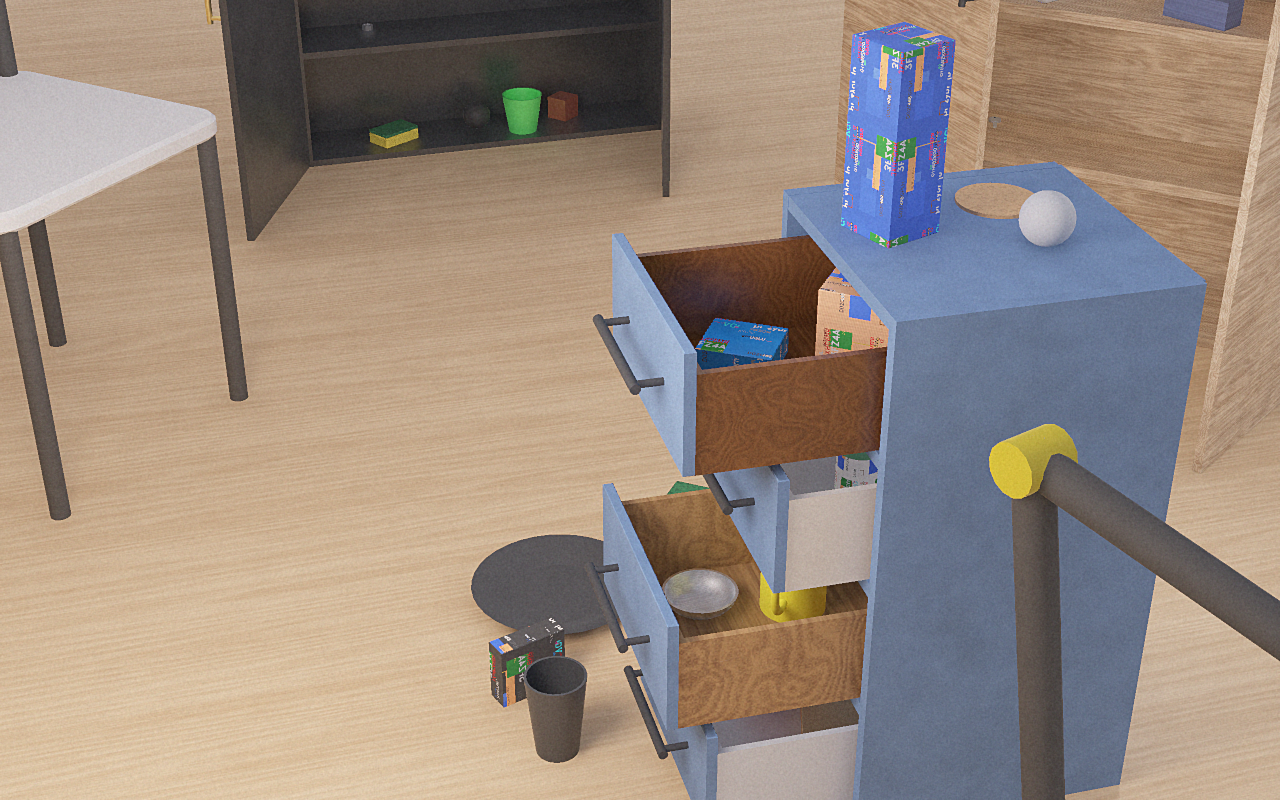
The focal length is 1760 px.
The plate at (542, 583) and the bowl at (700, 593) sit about 1.2ft from each other.
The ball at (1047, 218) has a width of 0.2ft.
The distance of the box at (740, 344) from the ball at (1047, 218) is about 1.1ft.
